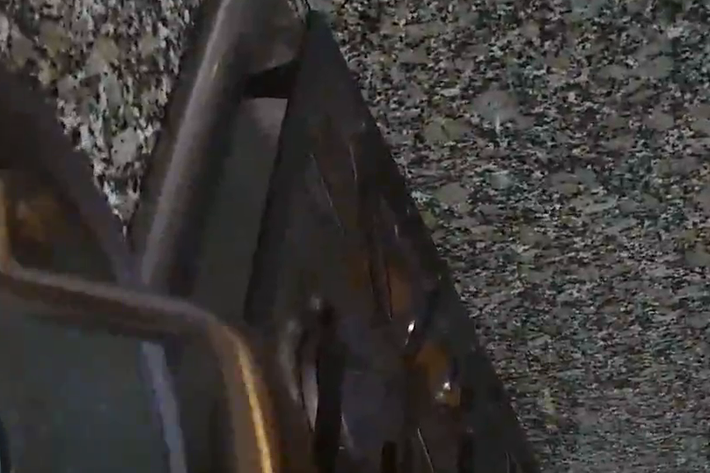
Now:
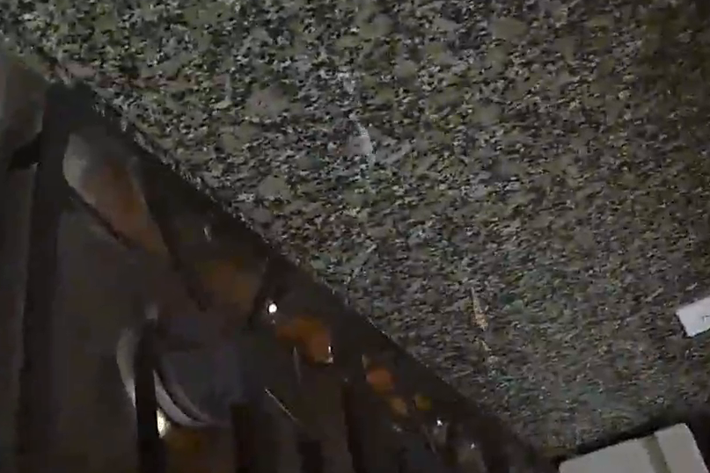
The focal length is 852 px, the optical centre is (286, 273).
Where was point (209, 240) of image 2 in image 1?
[396, 240]
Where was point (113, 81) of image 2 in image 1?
[347, 26]
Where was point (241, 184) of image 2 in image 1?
[422, 181]
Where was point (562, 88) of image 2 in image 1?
out of view
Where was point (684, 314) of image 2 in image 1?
out of view
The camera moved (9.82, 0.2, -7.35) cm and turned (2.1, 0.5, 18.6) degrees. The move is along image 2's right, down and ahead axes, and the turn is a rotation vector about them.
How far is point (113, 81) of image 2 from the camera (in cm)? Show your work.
Same point in image 1: (347, 26)
Lens distortion: small
With the camera's turn undone = (347, 26) rotated by (-2.1, -0.5, -18.6) degrees = (263, 54)
Disparity in x = 263 - 113 = 150 px
Pixels from centre = 263 - 286 = -23 px
Depth = (focal length × move right - pixels from centre × move ahead) / disparity = (852 × 9.82 - (-23) × (-7.35)) / 150 = (8366.64 - 169.05) / 150 = 8197.59 / 150 = 54.7 cm
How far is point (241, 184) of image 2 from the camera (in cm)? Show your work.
Same point in image 1: (422, 181)
Lens distortion: small
With the camera's turn undone = (422, 181) rotated by (-2.1, -0.5, -18.6) degrees = (383, 175)
Disparity in x = 383 - 241 = 142 px
Pixels from centre = 383 - 286 = 97 px
Depth = (focal length × move right - pixels from centre × move ahead) / disparity = (852 × 9.82 - 97 × (-7.35)) / 142 = (8366.64 - (-712.95)) / 142 = 9079.59 / 142 = 63.9 cm
